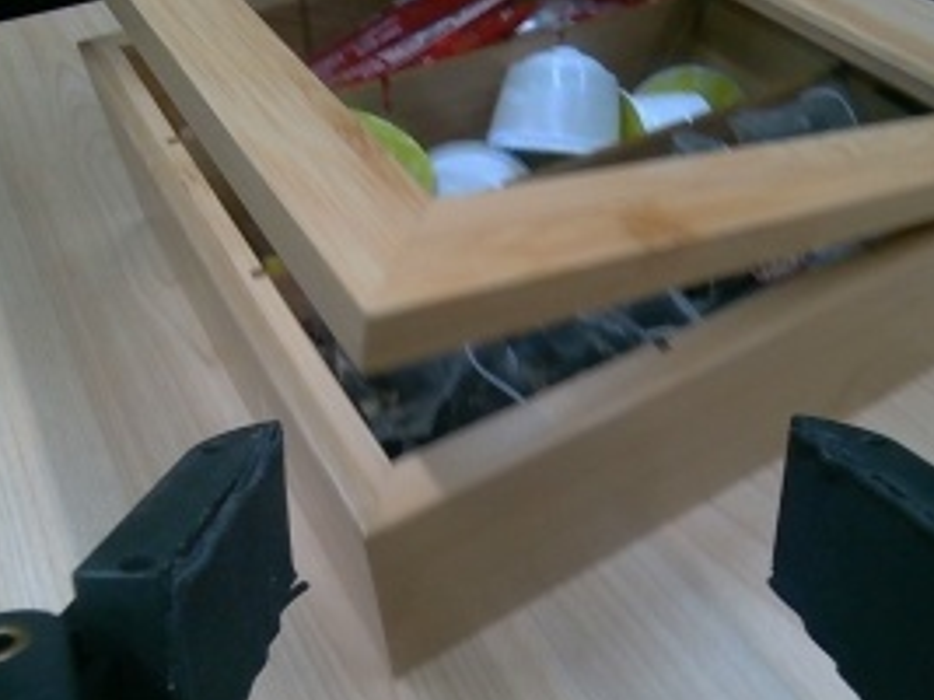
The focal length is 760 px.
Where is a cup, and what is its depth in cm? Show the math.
Position in the image: (557, 117)
Opposite edges: (498, 99), (617, 99)
Span in the image = 617 - 498 = 119 px
Actual span ≈ 3.9 cm
Depth = focal length × actual span / span in the image = 760 × 3.9 / 119 = 24.9 cm
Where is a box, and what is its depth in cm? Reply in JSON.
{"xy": [463, 523], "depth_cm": 15.9}
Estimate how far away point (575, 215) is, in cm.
14.9
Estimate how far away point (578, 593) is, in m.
0.213
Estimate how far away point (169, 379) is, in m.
0.262
